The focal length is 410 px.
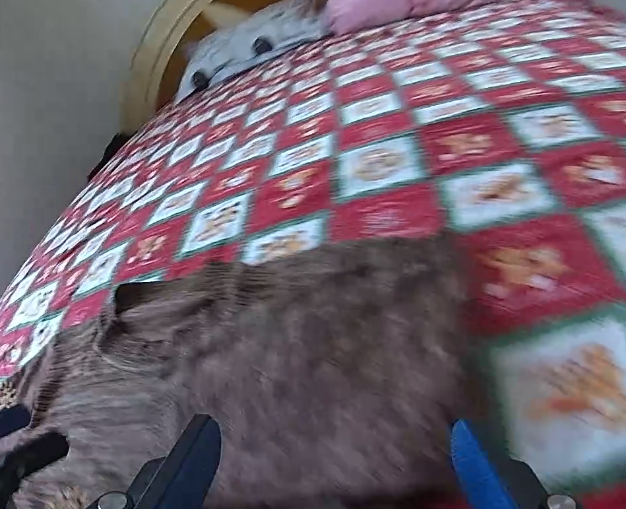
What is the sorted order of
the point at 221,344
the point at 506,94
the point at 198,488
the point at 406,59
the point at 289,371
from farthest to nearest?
the point at 406,59 → the point at 506,94 → the point at 221,344 → the point at 289,371 → the point at 198,488

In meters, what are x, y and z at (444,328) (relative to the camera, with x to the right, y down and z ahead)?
(0.067, 0.037, 0.198)

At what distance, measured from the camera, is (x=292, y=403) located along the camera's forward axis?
7.90 inches

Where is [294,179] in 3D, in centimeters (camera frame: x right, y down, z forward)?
(-2.1, -8.3, 44.3)

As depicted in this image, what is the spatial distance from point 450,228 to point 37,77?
2.279 m

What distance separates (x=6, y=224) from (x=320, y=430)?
1.913 meters

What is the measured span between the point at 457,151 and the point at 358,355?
0.838ft

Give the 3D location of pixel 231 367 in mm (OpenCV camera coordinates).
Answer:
(-52, 70, 247)

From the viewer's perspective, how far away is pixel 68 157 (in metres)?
1.811

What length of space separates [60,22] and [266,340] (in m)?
2.131

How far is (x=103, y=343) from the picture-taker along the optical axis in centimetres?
35.5

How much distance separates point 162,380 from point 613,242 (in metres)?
0.326

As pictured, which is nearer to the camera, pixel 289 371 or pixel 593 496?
pixel 593 496

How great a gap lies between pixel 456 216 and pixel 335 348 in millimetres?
148

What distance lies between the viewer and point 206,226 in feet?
1.496

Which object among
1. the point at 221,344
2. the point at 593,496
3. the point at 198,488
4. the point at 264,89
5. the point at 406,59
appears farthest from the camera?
the point at 264,89

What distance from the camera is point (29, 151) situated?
62.40 inches

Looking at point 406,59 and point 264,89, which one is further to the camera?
point 264,89

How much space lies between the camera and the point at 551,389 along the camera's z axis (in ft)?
0.515

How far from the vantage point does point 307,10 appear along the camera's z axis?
4.267 feet

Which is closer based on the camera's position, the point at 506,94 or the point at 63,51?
the point at 506,94

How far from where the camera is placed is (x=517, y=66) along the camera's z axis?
0.511m

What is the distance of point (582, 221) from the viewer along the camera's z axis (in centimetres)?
23.8
